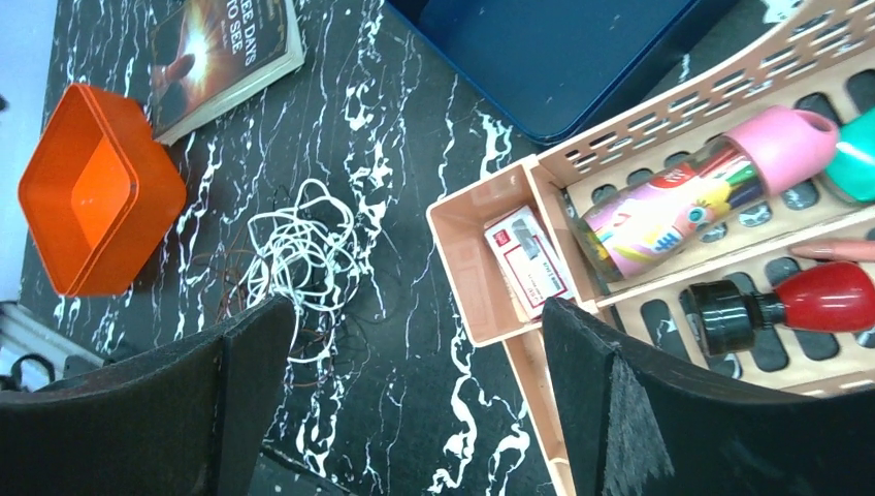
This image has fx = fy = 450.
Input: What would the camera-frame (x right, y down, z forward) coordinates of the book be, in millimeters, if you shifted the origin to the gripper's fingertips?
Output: (-209, -233, 305)
